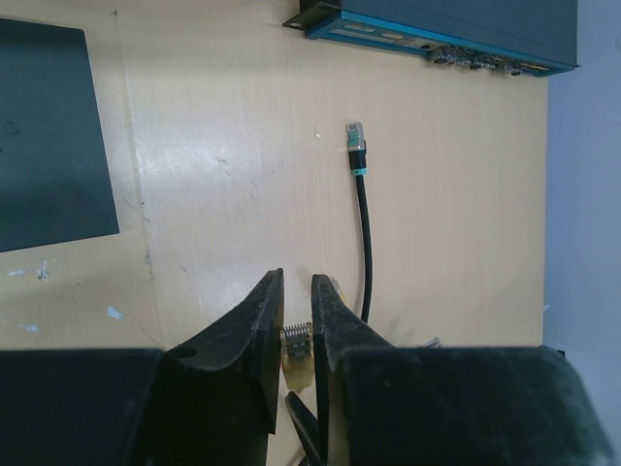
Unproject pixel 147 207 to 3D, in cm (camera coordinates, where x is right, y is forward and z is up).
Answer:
(-9.9, 22.6, 1.9)

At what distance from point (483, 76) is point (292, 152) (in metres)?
0.303

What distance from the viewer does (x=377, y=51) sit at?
33.7 cm

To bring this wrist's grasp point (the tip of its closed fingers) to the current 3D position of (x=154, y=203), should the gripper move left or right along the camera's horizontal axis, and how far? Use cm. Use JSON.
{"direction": "left", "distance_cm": 9.0}

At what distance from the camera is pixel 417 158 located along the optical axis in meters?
0.383

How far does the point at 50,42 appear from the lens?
172 mm

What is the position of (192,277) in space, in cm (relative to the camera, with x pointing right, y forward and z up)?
(-7.9, 24.7, -2.5)

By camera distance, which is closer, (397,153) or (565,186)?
(397,153)

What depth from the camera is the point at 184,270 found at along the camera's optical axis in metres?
0.243

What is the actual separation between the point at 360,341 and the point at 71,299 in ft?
0.617

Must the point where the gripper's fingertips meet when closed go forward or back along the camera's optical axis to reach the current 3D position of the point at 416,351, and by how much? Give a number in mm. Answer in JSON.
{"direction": "back", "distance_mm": 115}

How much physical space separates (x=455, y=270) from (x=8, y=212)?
0.414 meters

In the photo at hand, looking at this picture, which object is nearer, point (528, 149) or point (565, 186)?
point (528, 149)

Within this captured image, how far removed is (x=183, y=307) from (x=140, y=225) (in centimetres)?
5.9

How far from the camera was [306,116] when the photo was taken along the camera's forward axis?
0.963 feet

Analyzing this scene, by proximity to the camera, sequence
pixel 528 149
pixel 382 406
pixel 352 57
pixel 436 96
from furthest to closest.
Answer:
pixel 528 149
pixel 436 96
pixel 352 57
pixel 382 406

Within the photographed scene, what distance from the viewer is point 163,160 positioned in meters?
0.230

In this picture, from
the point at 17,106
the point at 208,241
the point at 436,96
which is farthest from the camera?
the point at 436,96

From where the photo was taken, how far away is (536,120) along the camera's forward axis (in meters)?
0.550

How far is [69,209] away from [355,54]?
25.1 cm

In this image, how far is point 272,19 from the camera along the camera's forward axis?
0.883 ft

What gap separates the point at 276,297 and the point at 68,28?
16.5 centimetres

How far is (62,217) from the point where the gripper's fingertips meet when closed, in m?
0.120

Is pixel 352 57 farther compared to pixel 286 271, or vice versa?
pixel 352 57

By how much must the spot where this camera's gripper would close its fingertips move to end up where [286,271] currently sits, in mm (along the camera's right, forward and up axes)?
(-15, 144, -9)

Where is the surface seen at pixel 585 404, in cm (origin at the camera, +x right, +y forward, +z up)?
(2.3, 3.2, -1.4)

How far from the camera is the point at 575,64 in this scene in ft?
1.694
